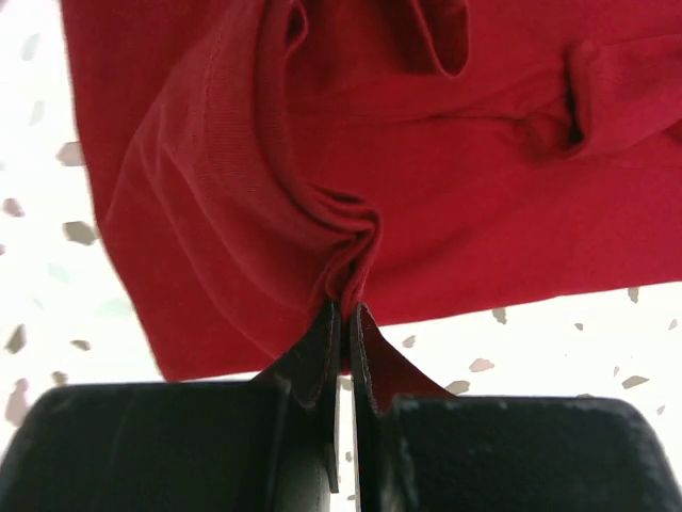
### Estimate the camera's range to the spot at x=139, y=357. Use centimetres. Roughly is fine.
24 centimetres

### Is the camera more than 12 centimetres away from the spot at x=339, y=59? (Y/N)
Y

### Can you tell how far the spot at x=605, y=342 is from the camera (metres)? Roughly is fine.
0.31 metres

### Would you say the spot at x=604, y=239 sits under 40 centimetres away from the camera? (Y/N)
Y

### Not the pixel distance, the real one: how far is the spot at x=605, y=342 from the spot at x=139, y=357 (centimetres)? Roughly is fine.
32 centimetres

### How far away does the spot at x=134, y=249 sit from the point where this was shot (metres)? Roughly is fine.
0.21 metres

